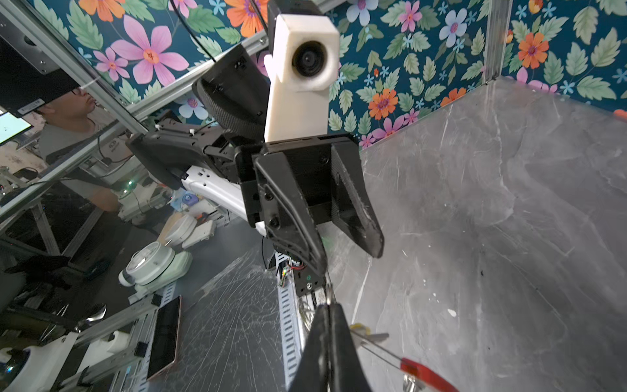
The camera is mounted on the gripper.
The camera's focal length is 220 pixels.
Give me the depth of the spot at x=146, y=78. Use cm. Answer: 53.1cm or so.
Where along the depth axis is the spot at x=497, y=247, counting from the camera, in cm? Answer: I'd estimate 40.8cm.
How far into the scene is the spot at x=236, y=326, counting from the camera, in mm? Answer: Close to 500mm.
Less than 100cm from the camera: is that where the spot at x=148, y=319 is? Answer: yep
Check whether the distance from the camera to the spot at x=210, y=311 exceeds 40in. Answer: nope
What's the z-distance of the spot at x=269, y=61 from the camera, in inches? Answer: That's 5.9in.
